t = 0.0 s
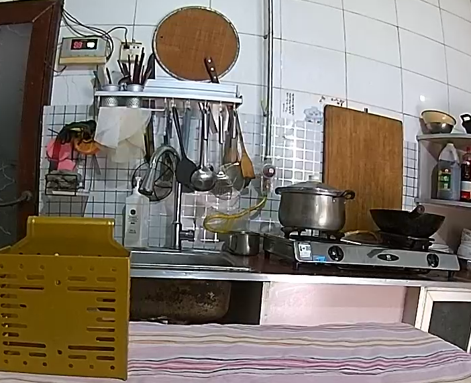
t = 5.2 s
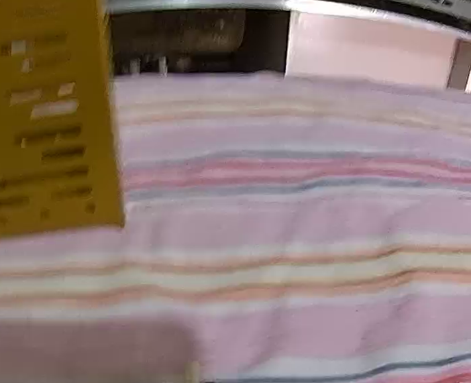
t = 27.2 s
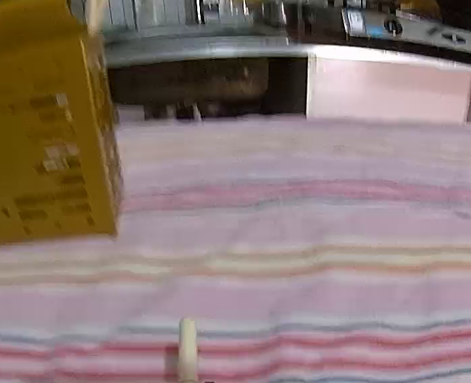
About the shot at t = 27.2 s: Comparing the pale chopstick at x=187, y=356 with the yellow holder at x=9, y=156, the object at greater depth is the yellow holder.
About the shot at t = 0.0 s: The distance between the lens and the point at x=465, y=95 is 209 centimetres.
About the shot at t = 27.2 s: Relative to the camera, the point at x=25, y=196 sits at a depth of 24 centimetres.
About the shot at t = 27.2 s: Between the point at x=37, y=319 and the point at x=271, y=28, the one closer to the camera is the point at x=37, y=319.
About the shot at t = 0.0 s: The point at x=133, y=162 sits 163 centimetres from the camera.
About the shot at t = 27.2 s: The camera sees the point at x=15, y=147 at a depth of 23 centimetres.
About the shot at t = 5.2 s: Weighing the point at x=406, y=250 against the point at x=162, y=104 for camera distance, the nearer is the point at x=406, y=250.
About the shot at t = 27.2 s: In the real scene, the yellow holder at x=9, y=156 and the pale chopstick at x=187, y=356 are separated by 18 centimetres, point to point.
